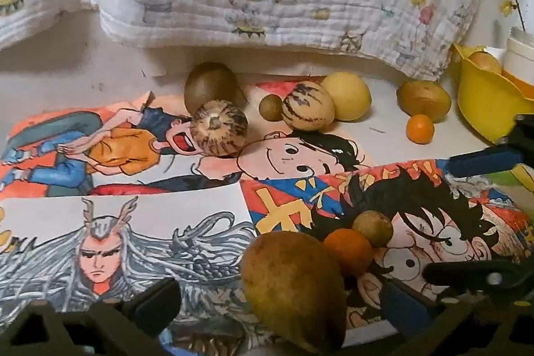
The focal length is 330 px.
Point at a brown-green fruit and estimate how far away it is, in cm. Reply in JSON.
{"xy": [293, 285], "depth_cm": 15.1}
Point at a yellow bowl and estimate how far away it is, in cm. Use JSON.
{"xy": [490, 103], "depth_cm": 34.1}
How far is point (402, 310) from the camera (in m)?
0.12
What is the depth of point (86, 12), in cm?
25.3
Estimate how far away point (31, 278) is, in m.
0.17
